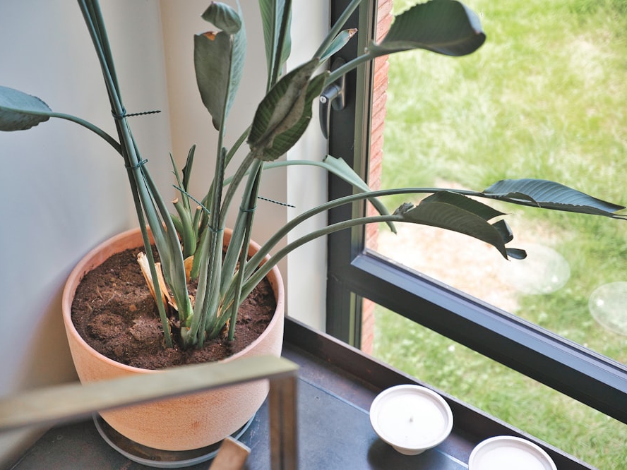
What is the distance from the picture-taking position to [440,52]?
0.66 metres

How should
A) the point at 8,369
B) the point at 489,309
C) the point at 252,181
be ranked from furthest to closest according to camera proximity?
1. the point at 489,309
2. the point at 8,369
3. the point at 252,181

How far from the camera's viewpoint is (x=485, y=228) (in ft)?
2.63

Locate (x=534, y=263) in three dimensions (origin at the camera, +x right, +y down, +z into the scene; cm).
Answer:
(58, 8, 169)

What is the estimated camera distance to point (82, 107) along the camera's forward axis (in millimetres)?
1162

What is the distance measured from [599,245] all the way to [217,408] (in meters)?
1.01

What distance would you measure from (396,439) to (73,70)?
90 cm

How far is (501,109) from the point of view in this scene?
1633 millimetres

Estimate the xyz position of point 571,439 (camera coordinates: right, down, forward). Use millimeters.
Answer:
(662, 525, 1647)

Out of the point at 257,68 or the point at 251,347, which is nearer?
the point at 251,347

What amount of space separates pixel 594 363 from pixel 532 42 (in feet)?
2.37

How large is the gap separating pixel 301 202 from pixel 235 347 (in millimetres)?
416

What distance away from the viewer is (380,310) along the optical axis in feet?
6.35

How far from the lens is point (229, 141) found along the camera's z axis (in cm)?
137

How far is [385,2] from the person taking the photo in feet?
4.32

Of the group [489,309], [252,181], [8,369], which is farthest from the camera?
[489,309]

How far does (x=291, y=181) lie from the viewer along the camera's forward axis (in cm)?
134

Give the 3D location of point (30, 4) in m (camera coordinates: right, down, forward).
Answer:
(-0.45, -0.37, 1.01)

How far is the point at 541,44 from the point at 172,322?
3.35 feet

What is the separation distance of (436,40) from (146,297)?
0.79 metres

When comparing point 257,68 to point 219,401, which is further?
point 257,68

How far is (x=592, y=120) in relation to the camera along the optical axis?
1.44 m

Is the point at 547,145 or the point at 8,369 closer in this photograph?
the point at 8,369
